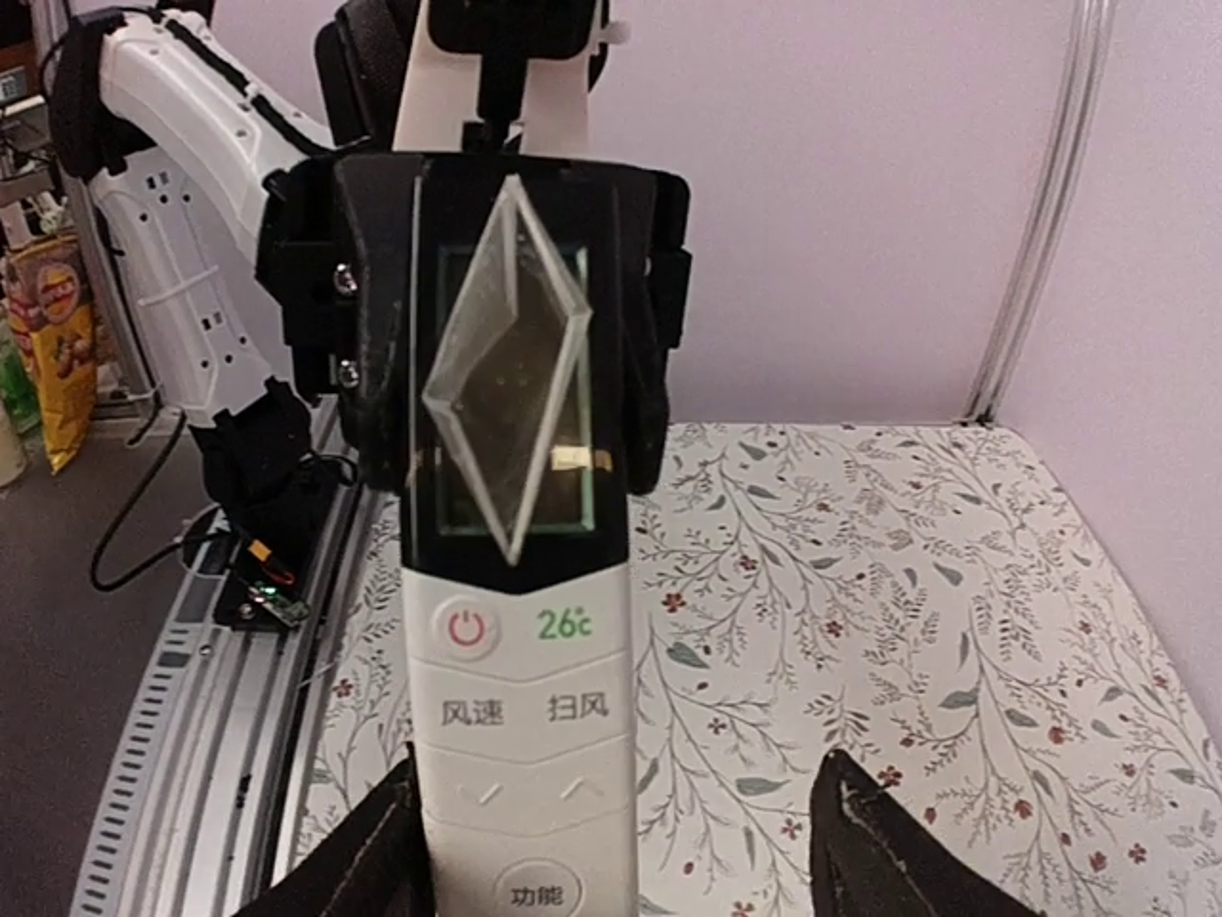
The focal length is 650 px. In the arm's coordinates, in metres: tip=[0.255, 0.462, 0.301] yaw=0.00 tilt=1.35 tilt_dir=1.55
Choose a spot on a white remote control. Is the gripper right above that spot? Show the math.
White remote control: pixel (524, 715)
Going straight down, the gripper lands at: (621, 788)
Offset right in the picture ≈ -0.014 m
Offset up in the picture ≈ -0.002 m
Picture right, in the arm's axes = (cos(yaw), sin(yaw)) = (cos(0.00), sin(0.00)) = (1.000, 0.000)
Picture up, in the arm's axes = (-sin(yaw), cos(yaw)) = (0.000, 1.000)
Move = offset right × picture right + offset up × picture up = -0.014 × (1.000, 0.000) + (-0.002) × (0.000, 1.000) = (-0.014, -0.002) m
Goal = tip + move = (0.255, 0.462) + (-0.014, -0.002) = (0.241, 0.460) m
Distance to move = √((-0.014)² + (-0.002)²) = 0.014 m
Lined up (within 0.02 m)? 0.014 < 0.02, so yes
